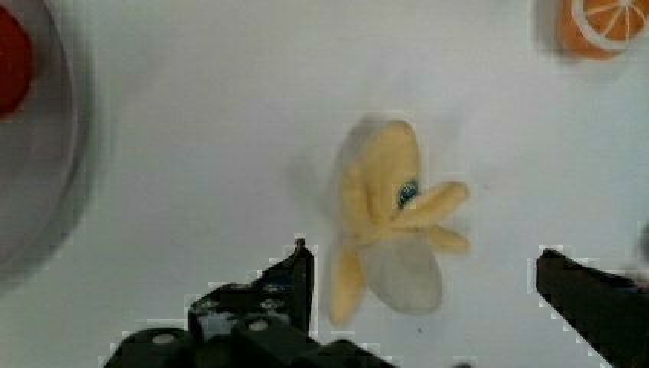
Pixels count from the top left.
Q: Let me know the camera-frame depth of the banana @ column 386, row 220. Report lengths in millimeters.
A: 274 mm
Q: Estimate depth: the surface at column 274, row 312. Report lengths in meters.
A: 0.114 m
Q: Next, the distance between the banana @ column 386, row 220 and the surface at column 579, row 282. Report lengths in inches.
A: 5.4 in
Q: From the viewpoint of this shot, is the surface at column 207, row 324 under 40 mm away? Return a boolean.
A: false
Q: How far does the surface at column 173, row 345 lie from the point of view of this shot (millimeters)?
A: 94 mm
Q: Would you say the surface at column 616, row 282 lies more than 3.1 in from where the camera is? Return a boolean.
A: true
